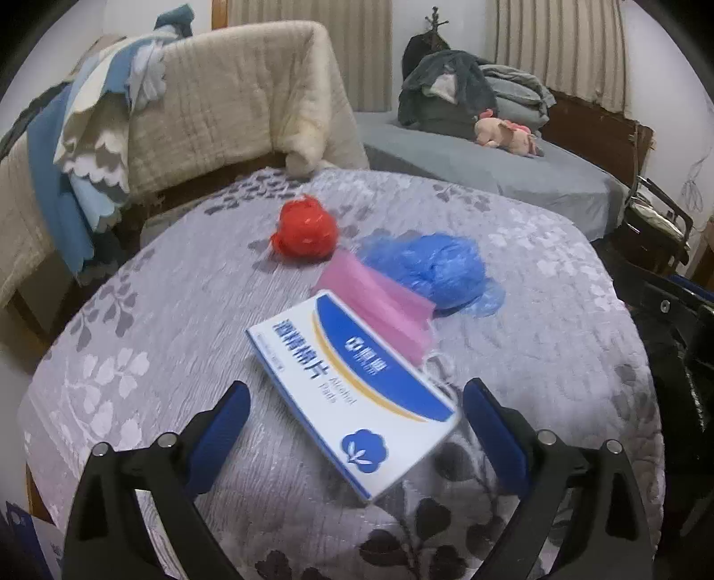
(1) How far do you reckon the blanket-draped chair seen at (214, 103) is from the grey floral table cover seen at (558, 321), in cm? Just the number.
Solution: 53.3
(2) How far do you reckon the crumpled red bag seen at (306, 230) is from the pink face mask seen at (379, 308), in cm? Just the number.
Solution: 9.6
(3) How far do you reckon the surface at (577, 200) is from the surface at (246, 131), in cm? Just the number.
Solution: 113.0
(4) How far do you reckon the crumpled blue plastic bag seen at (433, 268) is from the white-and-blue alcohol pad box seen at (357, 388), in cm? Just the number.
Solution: 9.9
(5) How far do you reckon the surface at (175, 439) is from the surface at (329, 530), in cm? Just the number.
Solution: 7.7
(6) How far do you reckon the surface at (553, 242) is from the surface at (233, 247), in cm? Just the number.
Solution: 36.4
